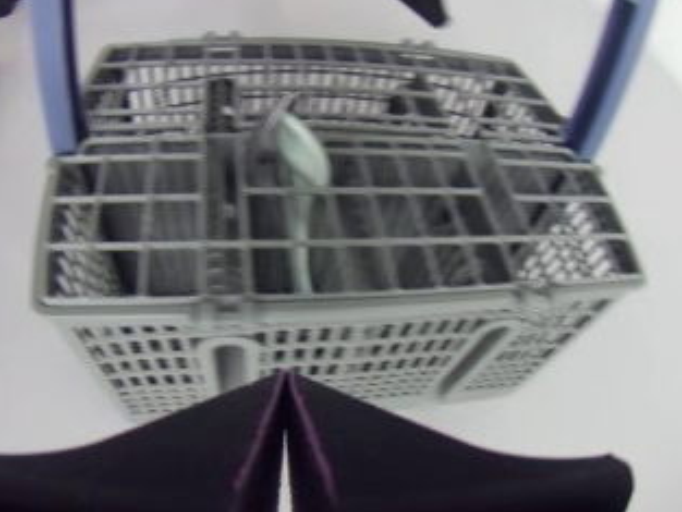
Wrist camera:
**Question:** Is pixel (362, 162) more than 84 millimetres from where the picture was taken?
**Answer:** yes

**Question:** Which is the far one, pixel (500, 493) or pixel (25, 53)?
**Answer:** pixel (25, 53)

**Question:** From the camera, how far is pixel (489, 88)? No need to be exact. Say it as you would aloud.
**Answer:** two hundred thirty-one millimetres

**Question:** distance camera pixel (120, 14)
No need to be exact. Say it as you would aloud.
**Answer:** four hundred forty-four millimetres

